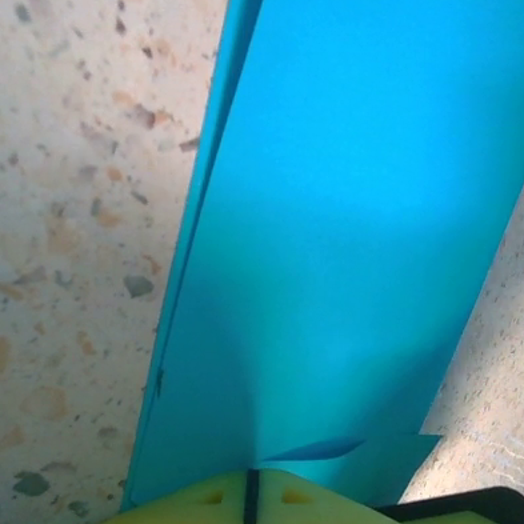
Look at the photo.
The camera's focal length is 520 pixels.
Measured at the fingertips, my distance to the blue sheet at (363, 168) is 2.4in.
